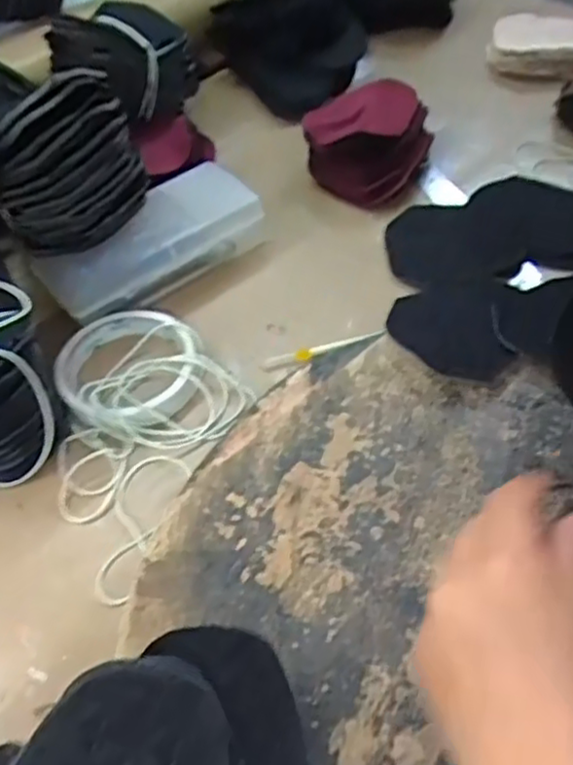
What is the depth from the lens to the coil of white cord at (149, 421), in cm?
42.8
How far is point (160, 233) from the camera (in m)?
0.484
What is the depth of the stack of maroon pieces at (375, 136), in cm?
59.4
